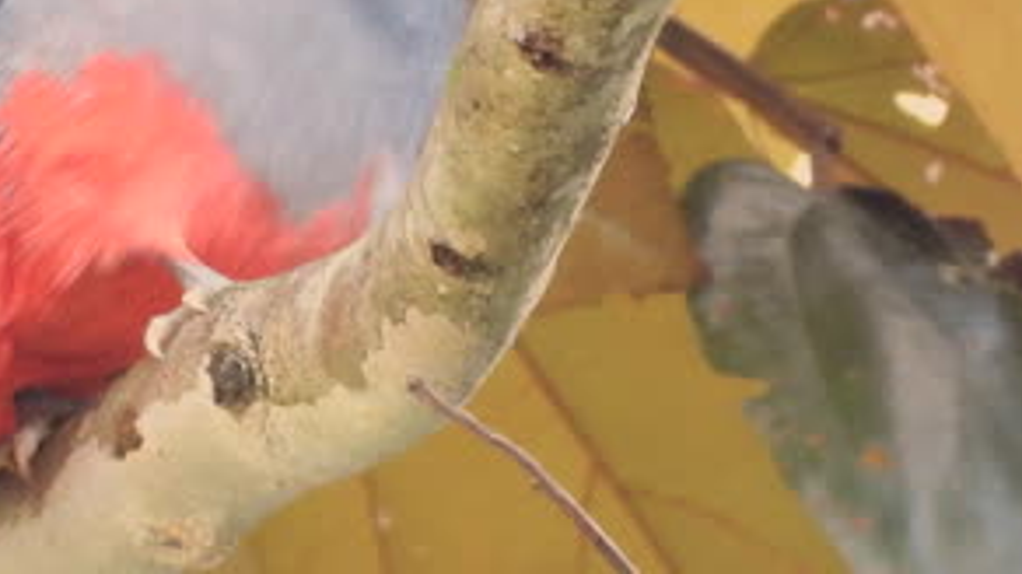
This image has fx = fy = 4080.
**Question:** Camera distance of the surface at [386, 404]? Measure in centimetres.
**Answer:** 54.5 cm

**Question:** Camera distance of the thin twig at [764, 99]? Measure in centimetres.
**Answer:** 75.1 cm

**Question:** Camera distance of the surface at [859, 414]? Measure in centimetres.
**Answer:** 70.2 cm

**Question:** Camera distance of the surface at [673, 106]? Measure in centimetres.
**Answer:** 75.4 cm

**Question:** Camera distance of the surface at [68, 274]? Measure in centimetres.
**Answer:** 62.7 cm

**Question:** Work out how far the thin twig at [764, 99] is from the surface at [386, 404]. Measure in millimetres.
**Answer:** 223 mm

